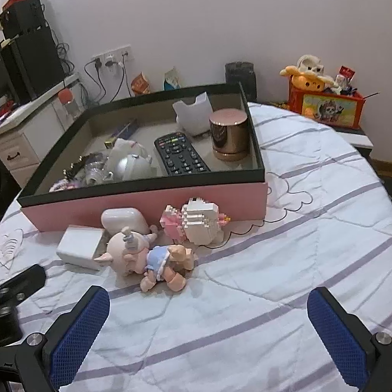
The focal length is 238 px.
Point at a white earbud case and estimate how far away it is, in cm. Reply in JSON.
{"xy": [124, 220], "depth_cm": 20.3}
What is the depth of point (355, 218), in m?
0.206
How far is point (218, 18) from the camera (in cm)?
77.6
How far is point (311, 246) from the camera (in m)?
0.196
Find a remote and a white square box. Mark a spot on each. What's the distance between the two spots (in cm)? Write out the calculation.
Remote: at (180, 154), depth ≈ 27.5 cm
White square box: at (80, 243), depth ≈ 20.8 cm
Offset in the image plane ≈ 13.8 cm
Depth offset = 27.5 - 20.8 = 6.7 cm
Straight-line distance = √(offset in the image plane² + depth offset²) = √(13.8² + 6.7²) = 15.3 cm
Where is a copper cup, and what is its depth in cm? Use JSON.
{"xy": [230, 134], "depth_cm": 25.6}
